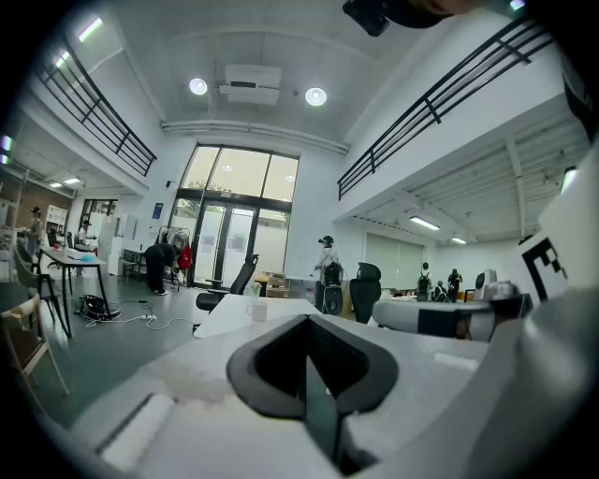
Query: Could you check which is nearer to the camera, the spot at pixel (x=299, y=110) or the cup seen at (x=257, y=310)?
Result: It looks like the cup seen at (x=257, y=310) is nearer.
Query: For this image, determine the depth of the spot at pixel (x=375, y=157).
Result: Close to 249.0 centimeters.
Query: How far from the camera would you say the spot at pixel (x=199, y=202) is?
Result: It's roughly 341.2 centimeters from the lens.
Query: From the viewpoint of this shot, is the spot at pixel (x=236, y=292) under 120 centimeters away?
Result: No.
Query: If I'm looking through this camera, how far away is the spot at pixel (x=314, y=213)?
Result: The camera is 380.1 centimeters from the spot at pixel (x=314, y=213).
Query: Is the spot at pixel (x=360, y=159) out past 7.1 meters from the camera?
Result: No.
